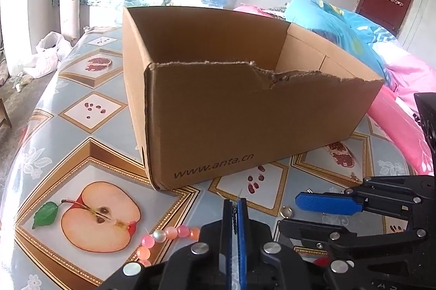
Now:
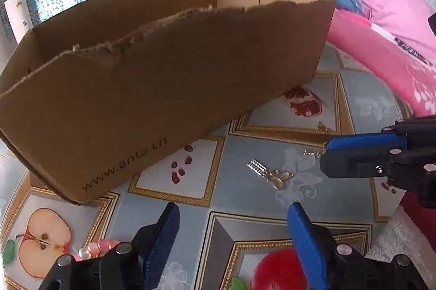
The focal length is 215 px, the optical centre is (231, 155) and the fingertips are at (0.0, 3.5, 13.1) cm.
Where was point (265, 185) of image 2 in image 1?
[316, 209]
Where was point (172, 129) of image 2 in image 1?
[260, 149]
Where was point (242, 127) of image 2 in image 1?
[300, 162]
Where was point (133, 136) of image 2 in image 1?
[237, 146]
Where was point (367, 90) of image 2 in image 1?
[387, 155]
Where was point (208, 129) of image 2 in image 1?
[277, 157]
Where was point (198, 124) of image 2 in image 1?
[275, 152]
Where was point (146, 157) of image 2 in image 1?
[233, 165]
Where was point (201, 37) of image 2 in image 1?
[312, 91]
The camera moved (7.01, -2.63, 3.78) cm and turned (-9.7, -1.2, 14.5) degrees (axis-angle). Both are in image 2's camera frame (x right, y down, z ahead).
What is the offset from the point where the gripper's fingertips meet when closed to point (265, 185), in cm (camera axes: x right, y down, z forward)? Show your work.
Match in image 1: (316, 209)
Lens distortion: too large to triangulate
Depth ≈ 16.6 cm
Right of the camera = (x − centre x) × depth / focal length = (265 − 231) × 16.6 / 215 = 2.6 cm
Down from the camera = (y − centre y) × depth / focal length = (185 − 155) × 16.6 / 215 = 2.3 cm
From the fingertips = (right, down, depth) − fingertips = (2.6, 2.3, 16.6) − (0.0, 3.5, 13.1) = (2.6, -1.2, 3.5) cm
Would closing now pinch that exact spot? no
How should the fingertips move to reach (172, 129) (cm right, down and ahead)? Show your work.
Match in image 1: (260, 149)
Lens distortion: small
Corrected for the turn = (260, 149) rotated by (9.7, 1.2, -14.5) degrees = (258, 104)
Disparity in x = 258 − 172 = 86 px
Pixels from centre = 258 − 231 = 27 px
Depth = (focal length × move right − pixels from centre × move ahead) / disparity = (215 × 7.01 − 27 × 3.78) / 86 = (1507.15 − 102.06) / 86 = 1405.09 / 86 = 16.3 cm
Right of the camera ≈ -4.6 cm
Down from the camera ≈ -2.1 cm
From the fingertips = (right, down, depth) − fingertips = (-4.6, -2.1, 16.3) − (0.0, 3.5, 13.1) = (-4.6, -5.6, 3.2) cm
Would closing now pinch that exact spot? no
